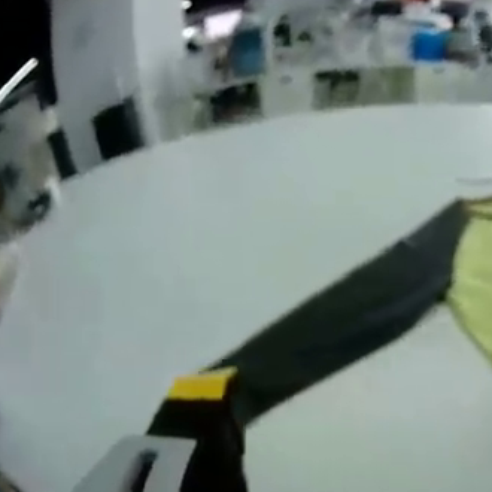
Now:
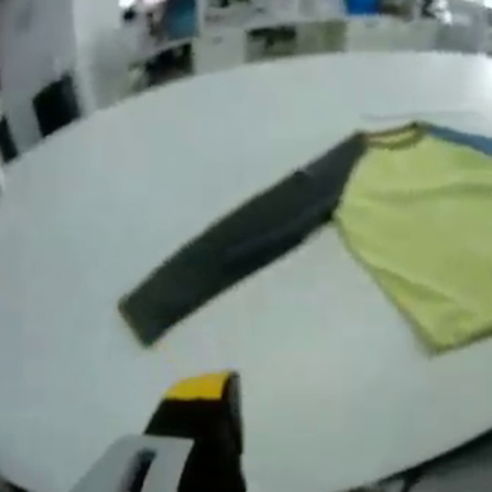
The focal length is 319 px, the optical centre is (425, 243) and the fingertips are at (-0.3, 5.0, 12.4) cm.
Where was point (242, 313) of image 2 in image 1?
[356, 393]
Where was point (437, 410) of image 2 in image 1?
out of view
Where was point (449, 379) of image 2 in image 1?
out of view
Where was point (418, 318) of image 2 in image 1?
out of view
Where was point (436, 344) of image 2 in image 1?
out of view
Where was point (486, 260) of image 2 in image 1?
out of view
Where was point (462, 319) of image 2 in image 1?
out of view
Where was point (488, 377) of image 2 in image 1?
out of view
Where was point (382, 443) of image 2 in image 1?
out of view
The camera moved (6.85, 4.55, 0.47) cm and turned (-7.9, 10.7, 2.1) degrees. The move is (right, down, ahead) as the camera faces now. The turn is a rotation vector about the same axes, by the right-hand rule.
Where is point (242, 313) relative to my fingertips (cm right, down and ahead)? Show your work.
In image 1: (356, 393)
Lens distortion: too large to triangulate
Depth by eye ~ 27.8 cm
Right of the camera ~ -18.5 cm
Down from the camera ~ 7.1 cm
Offset = (right, down, depth) - fingertips = (-18.5, 7.1, 27.8) - (-0.3, 5.0, 12.4) = (-18.2, 2.1, 15.4) cm
Between the fingers? no
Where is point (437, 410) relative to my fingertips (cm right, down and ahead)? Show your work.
In image 1: out of view, so can't triangulate
Depth by eye ~ 25.1 cm
Right of the camera ~ 1.1 cm
Down from the camera ~ 14.6 cm
Offset = (right, down, depth) - fingertips = (1.1, 14.6, 25.1) - (-0.3, 5.0, 12.4) = (1.4, 9.6, 12.7) cm
Between the fingers? no
